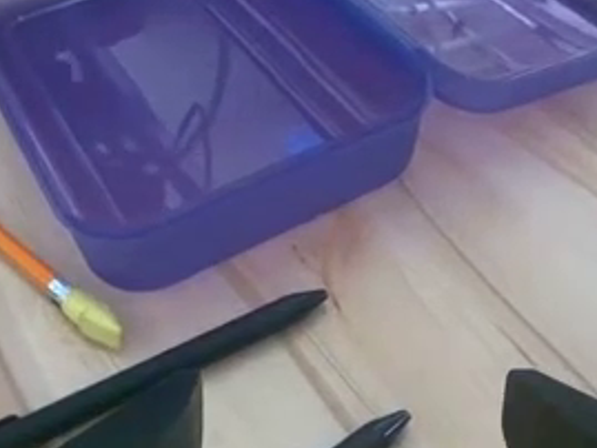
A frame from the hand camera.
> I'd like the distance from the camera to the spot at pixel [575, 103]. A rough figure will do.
0.31 meters
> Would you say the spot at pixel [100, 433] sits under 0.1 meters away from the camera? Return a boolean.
true
